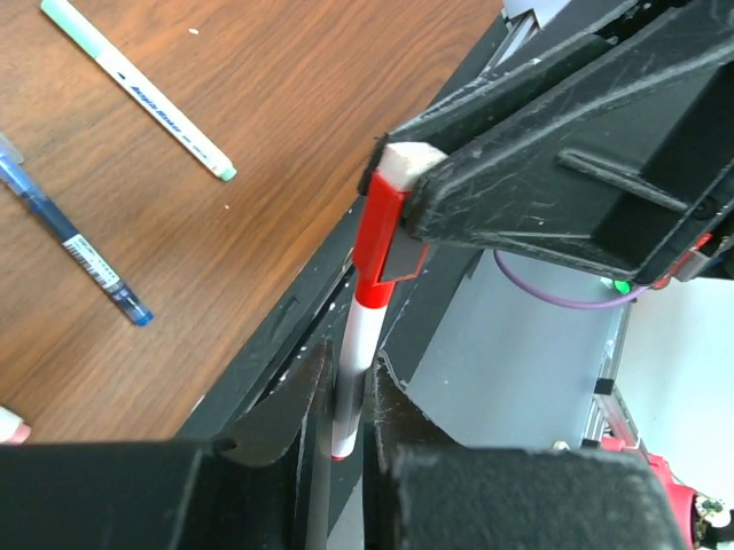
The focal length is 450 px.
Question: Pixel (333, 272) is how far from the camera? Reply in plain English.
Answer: I'd say 353 millimetres.

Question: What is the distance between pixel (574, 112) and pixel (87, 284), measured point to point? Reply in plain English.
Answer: It comes to 240 millimetres.

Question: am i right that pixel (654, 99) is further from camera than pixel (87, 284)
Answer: nope

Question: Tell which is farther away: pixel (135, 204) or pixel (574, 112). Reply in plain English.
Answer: Pixel (135, 204) is deeper.

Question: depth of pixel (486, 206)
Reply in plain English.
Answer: The depth is 95 millimetres.

